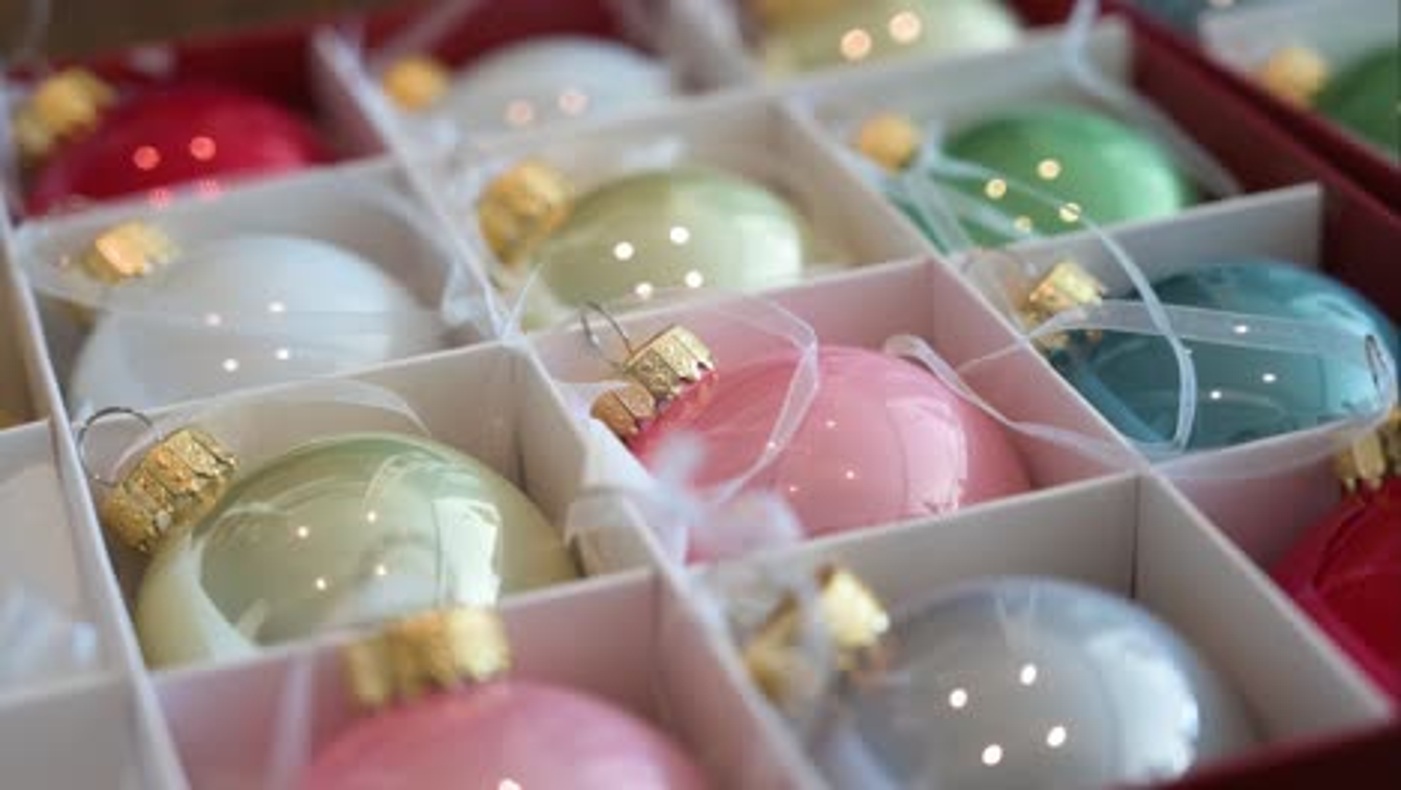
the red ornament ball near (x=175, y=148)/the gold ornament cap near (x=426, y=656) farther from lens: the red ornament ball
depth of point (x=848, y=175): 22.5 inches
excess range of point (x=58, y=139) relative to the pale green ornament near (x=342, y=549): 6.2 inches
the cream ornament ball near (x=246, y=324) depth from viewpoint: 21.0 inches
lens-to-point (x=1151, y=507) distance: 18.9 inches
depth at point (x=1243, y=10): 24.5 inches
